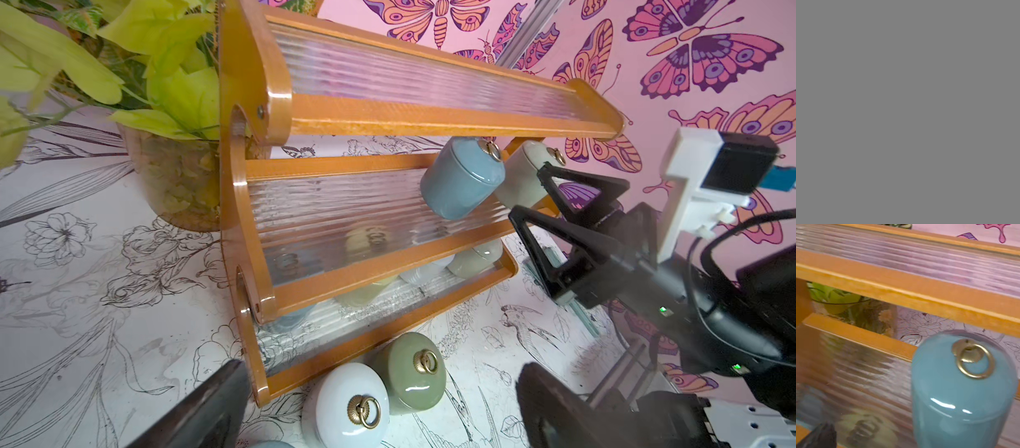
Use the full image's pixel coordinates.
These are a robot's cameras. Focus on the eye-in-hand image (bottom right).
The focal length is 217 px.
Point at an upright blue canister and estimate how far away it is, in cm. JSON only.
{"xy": [963, 406], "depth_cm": 13.4}
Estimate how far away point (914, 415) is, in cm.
16.9
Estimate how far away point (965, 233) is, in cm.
52.6
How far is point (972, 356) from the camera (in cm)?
14.7
